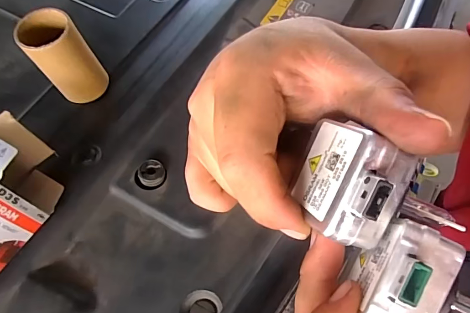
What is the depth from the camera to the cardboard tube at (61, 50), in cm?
30.3
